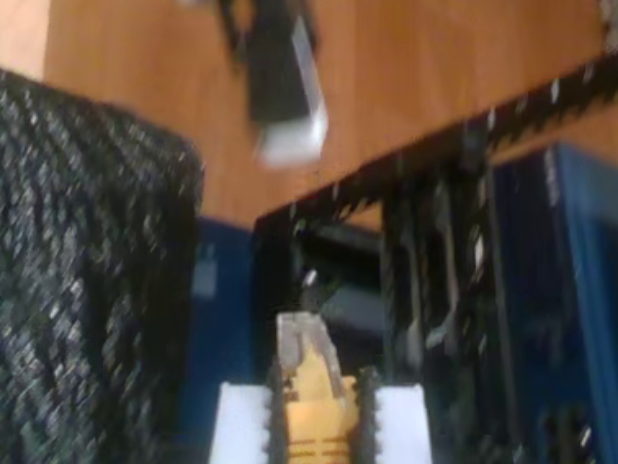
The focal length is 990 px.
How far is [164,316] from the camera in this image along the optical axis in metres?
0.601

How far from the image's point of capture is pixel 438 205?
578 millimetres

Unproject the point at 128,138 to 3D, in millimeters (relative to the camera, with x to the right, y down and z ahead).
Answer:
(-111, -58, 614)

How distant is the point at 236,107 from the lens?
2.059 m

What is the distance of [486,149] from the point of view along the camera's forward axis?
1.862 feet

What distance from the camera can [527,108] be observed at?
561 millimetres

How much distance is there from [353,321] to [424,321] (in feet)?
0.574

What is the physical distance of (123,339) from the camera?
57.6 cm

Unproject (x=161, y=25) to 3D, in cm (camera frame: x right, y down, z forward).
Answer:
(-29.4, -41.2, 197.8)

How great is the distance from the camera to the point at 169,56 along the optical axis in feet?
6.466

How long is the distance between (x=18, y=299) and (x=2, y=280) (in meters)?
0.014

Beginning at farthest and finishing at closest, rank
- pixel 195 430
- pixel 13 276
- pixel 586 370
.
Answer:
pixel 195 430 → pixel 13 276 → pixel 586 370

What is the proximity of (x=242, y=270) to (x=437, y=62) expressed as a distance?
6.010 ft

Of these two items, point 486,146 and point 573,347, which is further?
point 486,146

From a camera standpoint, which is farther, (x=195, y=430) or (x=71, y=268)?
(x=195, y=430)

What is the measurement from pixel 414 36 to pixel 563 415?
2016 millimetres

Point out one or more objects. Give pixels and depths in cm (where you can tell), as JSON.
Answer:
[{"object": "clear plug", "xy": [300, 345]}, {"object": "rack", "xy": [452, 281], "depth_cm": 55.5}]

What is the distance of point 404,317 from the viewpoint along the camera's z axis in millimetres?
574
